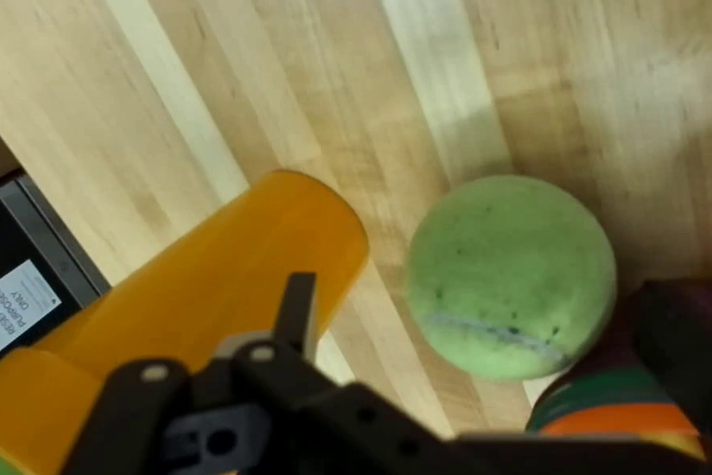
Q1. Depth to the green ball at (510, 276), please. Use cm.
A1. Approximately 15.5 cm.

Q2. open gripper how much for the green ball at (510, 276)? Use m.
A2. Approximately 0.060 m.

